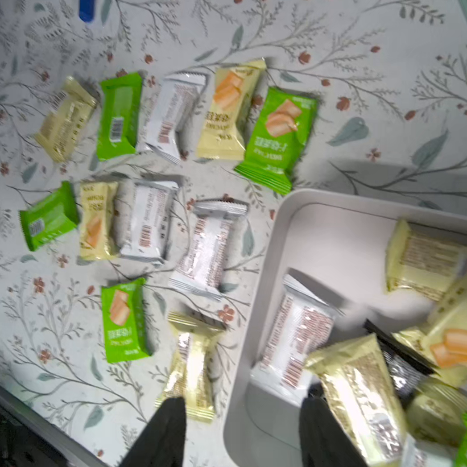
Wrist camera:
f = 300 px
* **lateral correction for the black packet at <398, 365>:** right by 10.4 centimetres
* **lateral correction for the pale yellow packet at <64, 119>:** left by 21.4 centimetres
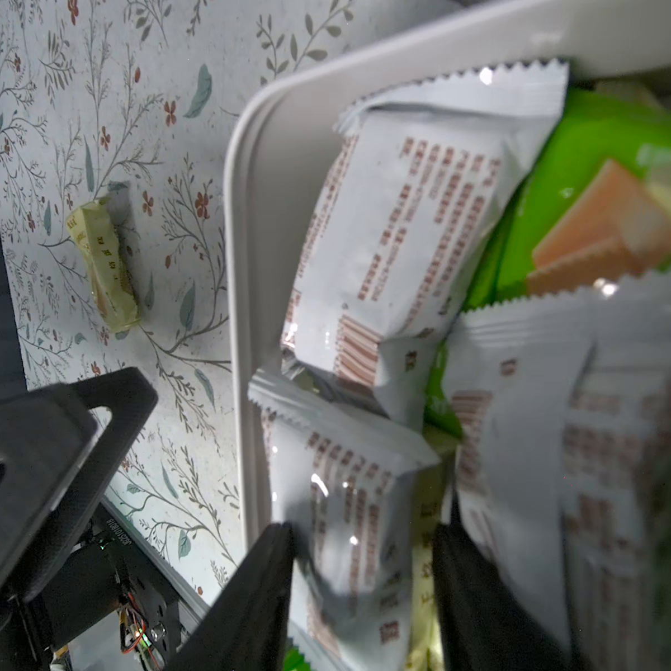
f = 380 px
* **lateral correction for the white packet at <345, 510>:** left by 0.5 centimetres
